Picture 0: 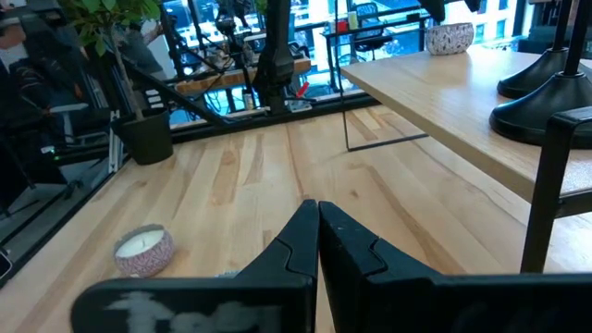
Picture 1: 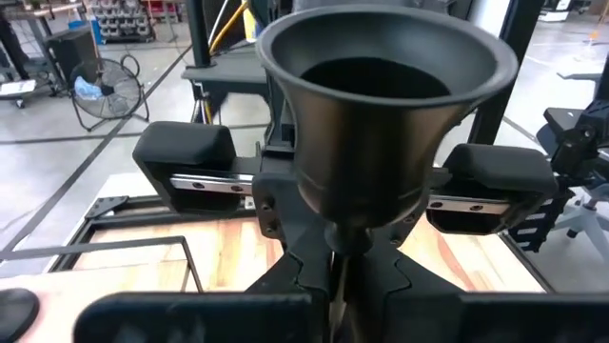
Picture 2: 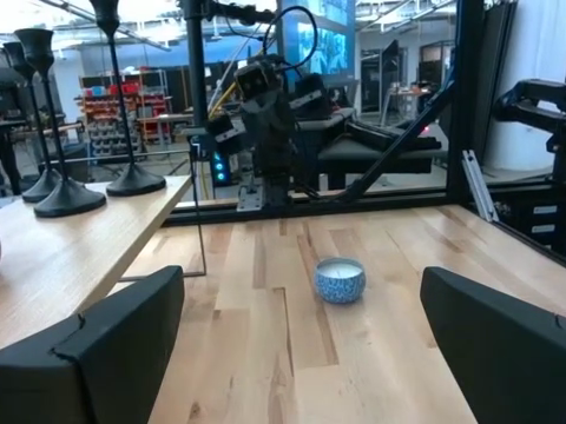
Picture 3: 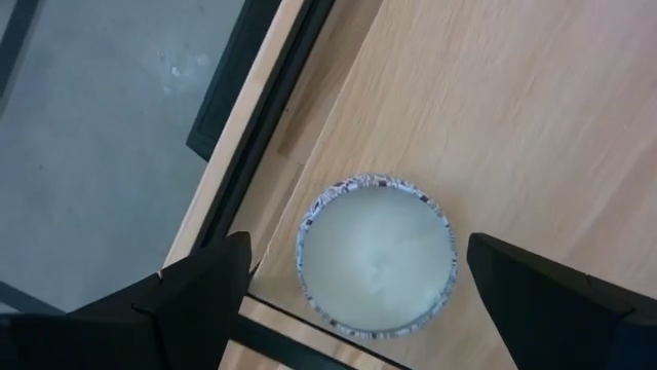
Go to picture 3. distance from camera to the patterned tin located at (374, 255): 13.3 centimeters
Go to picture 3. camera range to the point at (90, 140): 116.0 centimeters
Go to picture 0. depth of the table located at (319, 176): 47.5 centimeters
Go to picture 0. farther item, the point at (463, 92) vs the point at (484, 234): the point at (484, 234)
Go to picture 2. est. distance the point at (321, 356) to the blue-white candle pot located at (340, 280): 10.6 centimeters
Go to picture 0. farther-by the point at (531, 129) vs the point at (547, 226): 3.4 centimeters
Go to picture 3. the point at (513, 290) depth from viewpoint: 8.4 centimeters
